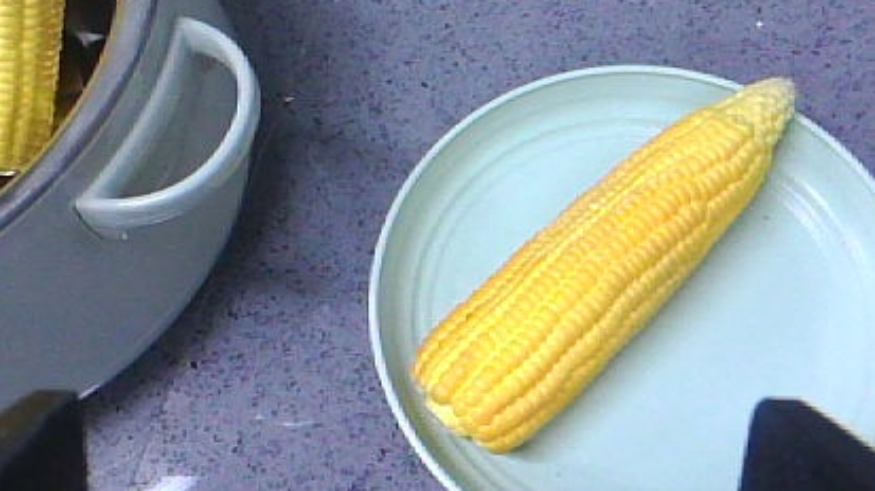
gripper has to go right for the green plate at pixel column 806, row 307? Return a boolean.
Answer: true
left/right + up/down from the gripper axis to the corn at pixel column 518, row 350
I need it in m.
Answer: right: 0.034 metres; down: 0.098 metres
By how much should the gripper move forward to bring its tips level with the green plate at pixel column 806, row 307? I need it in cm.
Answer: approx. 24.7 centimetres
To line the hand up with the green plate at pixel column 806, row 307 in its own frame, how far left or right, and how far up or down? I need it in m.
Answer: right: 0.143 metres; down: 0.101 metres
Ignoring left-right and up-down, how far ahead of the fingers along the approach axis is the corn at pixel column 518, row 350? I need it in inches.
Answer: approx. 8.2 inches
